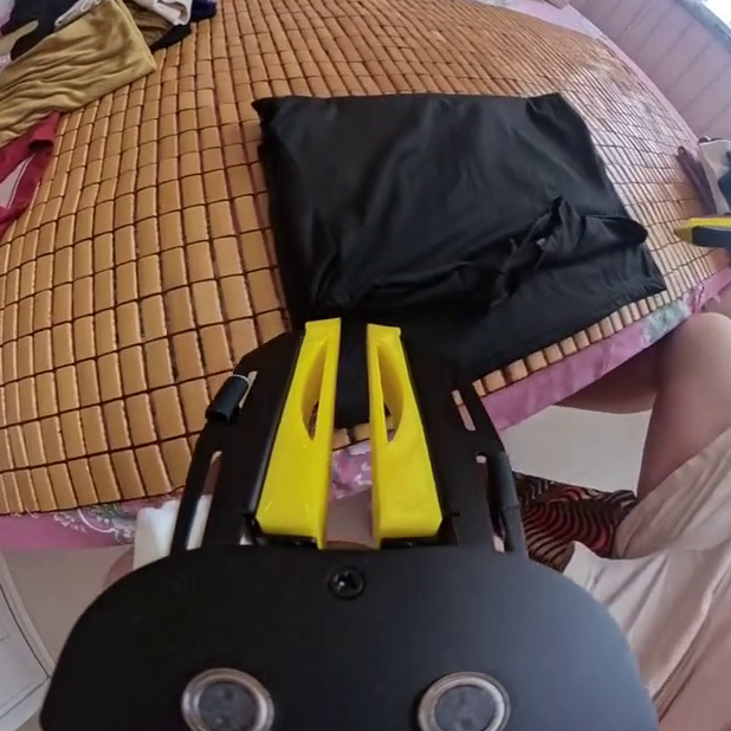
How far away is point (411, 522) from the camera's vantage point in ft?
0.21

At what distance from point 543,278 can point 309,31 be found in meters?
0.53

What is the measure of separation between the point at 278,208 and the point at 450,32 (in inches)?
22.26

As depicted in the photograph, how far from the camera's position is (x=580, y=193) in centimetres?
34.8

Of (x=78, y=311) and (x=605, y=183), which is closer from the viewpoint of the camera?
(x=78, y=311)

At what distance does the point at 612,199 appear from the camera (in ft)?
1.19

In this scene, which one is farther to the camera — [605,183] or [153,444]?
[605,183]

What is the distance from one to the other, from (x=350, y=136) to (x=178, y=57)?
0.33m

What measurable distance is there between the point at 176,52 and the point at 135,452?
549 mm

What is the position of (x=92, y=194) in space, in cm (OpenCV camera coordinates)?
(-29.6, -17.3, 25.1)

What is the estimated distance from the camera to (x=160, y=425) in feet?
0.77

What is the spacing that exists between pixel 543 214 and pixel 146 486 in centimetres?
48.2

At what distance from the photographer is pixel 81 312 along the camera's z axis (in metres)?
0.23

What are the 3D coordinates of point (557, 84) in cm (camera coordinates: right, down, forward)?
(39.3, -54.4, 44.0)

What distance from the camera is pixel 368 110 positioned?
31.0cm

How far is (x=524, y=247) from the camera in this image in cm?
31.5

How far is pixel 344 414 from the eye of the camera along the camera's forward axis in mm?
252

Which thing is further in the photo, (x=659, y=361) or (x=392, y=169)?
(x=659, y=361)

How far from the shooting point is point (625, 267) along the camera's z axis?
0.34 m

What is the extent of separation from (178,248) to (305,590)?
0.979ft

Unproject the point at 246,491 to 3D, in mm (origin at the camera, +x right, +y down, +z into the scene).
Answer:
(-25, 28, 67)
